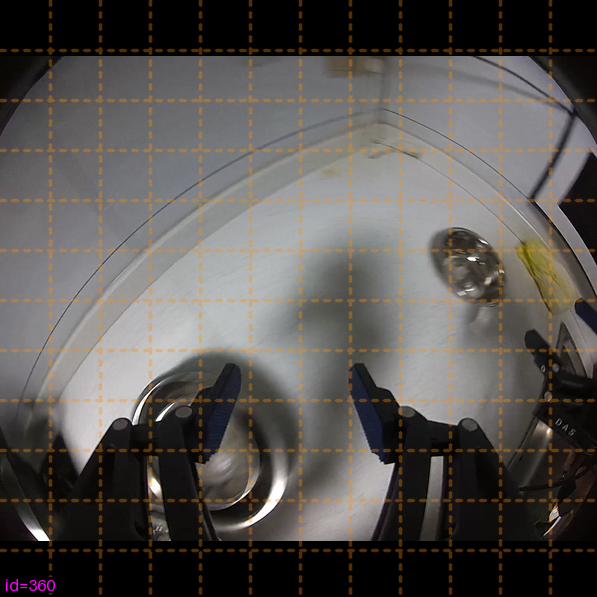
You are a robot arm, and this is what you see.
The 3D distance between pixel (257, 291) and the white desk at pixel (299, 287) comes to 4.5 centimetres.
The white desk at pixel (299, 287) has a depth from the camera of 24.3 centimetres.
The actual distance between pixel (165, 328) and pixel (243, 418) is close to 21.1 centimetres.
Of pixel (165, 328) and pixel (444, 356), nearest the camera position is pixel (444, 356).
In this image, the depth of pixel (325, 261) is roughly 25.4 centimetres.
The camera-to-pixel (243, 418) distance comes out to 19.8 centimetres.
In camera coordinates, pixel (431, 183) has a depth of 29.9 centimetres.
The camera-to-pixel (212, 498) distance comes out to 16.4 centimetres.
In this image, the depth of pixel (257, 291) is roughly 24.8 centimetres.
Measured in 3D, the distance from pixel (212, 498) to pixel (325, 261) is 28.7 centimetres.
